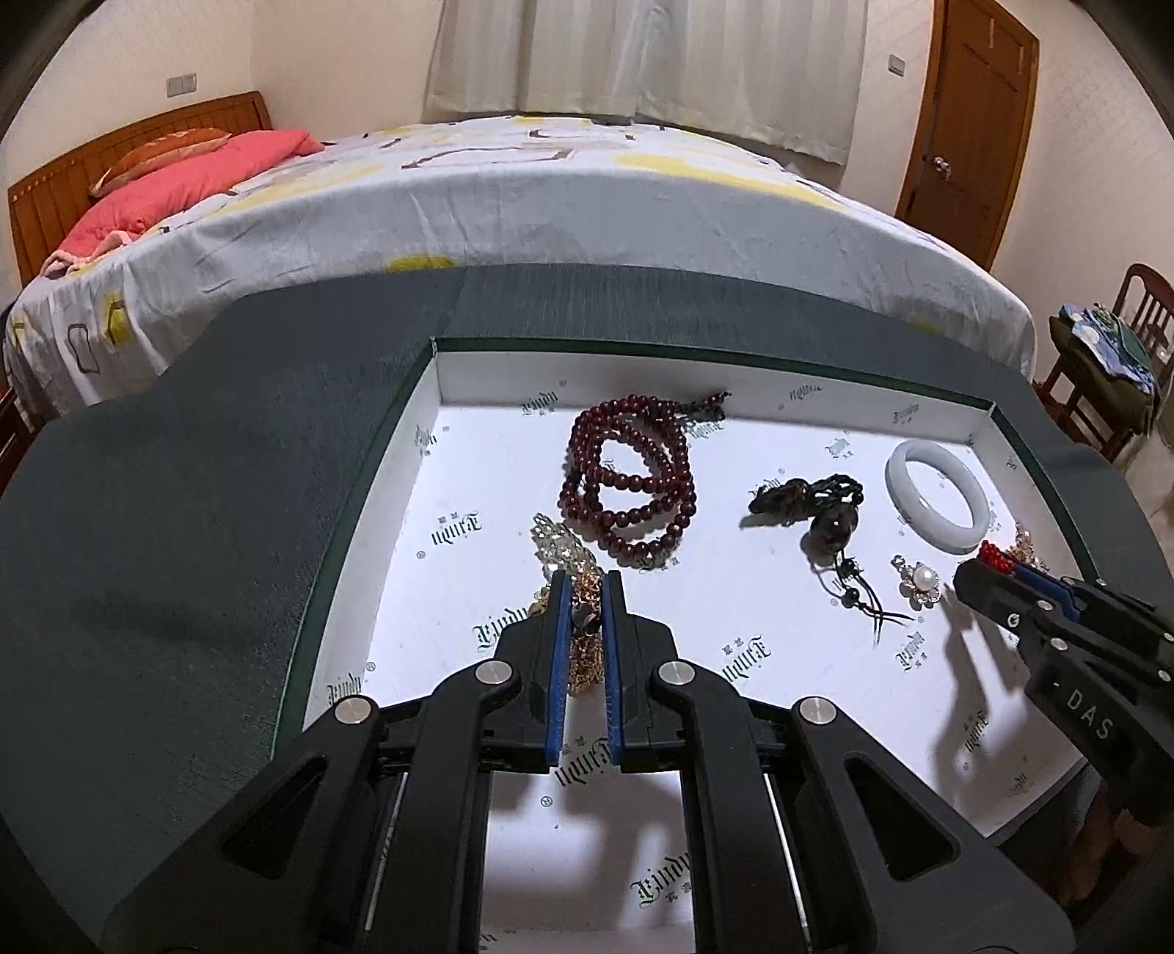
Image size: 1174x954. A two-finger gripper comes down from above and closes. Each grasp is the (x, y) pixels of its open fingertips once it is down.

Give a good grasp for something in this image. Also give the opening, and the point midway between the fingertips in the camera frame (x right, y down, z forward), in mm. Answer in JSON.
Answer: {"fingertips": [[802, 578], [815, 459]], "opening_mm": 68, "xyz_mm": [91, 15, 168]}

